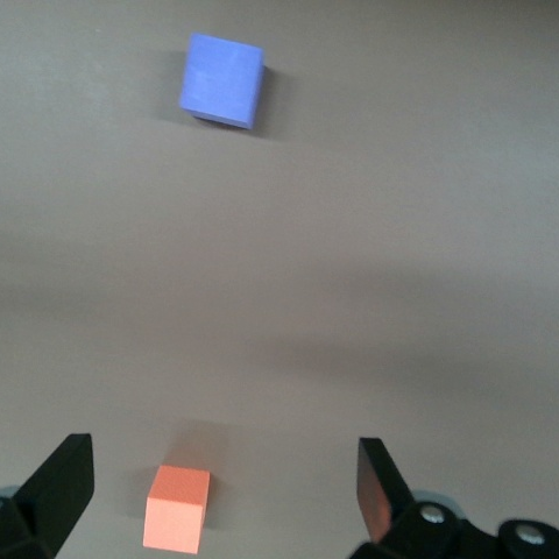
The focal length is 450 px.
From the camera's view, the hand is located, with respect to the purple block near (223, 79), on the right.
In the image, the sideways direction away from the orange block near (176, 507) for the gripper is right.
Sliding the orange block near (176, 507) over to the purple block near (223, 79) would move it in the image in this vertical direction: up.
